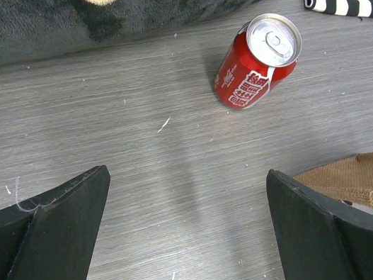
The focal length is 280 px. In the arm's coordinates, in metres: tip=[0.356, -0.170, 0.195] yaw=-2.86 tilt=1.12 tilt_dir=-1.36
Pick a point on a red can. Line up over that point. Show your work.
Red can: at (255, 63)
Spot straight below the gripper: (165, 192)
Offset right in the image ≈ 0.070 m
Offset up in the image ≈ 0.110 m
Image right, in the arm's axes = (cos(yaw), sin(yaw)) = (cos(-2.86), sin(-2.86)) = (-0.961, -0.278)
Image up, in the arm's axes = (-sin(yaw), cos(yaw)) = (0.278, -0.961)
Move = offset right × image right + offset up × image up = 0.070 × (-0.961, -0.278) + 0.110 × (0.278, -0.961) = (-0.037, -0.125) m
Target = tip + move = (0.356, -0.170) + (-0.037, -0.125) = (0.319, -0.295) m
Length of the move = √((-0.037)² + (-0.125)²) = 0.130 m
Already lined up (within 0.02 m)? 0.130 ≥ 0.02, so no
